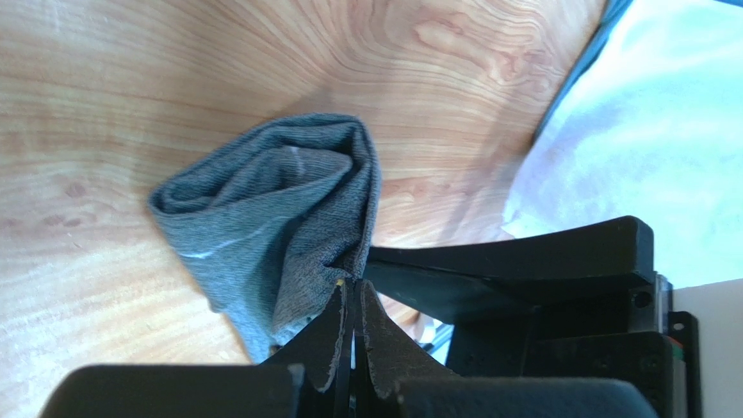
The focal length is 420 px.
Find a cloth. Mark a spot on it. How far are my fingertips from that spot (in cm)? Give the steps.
Where the fingertips would meet: at (354, 288), depth: about 14.9 cm
Cloth: at (266, 210), depth: about 15.3 cm
Forward = object depth - fingertip depth = 15.3 - 14.9 = 0.4 cm
Right of the fingertips: about -3.2 cm
Down from the fingertips: about -2.8 cm
Distance = sqrt(forward^2 + right^2 + down^2) = sqrt(0.4^2 + (-3.2)^2 + (-2.8)^2) = 4.3 cm
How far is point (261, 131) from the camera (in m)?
0.157
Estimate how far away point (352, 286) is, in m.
0.134
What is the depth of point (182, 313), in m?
0.189
